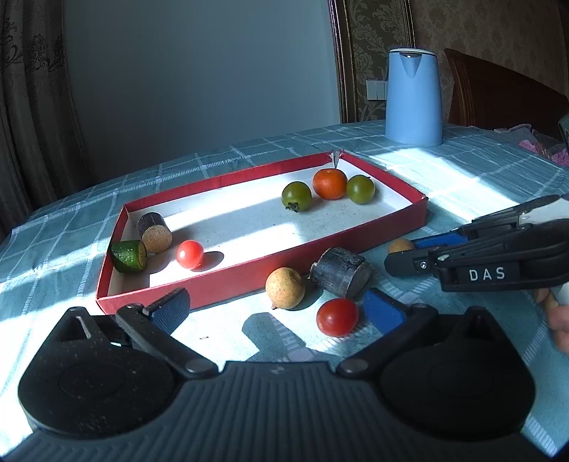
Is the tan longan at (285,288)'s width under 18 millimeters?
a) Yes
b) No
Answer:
b
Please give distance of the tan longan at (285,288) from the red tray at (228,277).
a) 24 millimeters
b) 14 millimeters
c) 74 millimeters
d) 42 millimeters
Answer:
d
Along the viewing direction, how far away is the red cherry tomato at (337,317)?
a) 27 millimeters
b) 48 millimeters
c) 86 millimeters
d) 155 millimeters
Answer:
d
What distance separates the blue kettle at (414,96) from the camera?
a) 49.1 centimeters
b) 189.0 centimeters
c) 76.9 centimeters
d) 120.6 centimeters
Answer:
a
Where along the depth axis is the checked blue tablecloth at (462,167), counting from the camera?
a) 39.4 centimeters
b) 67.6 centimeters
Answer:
a
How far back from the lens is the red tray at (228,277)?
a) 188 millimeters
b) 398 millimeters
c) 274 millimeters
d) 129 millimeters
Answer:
a
